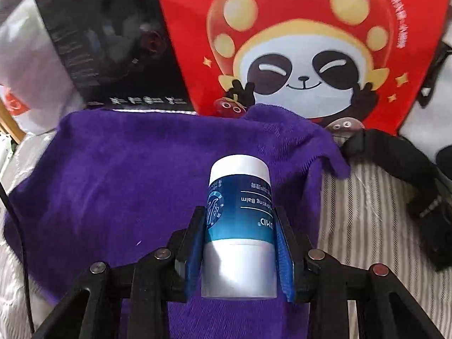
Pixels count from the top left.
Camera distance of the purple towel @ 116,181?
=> Somewhere near 0.205 meters.
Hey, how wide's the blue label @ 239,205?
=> Looks like 0.031 meters.
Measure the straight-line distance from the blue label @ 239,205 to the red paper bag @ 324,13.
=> Close to 0.136 meters.
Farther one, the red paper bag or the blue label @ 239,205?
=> The red paper bag is the farther one.
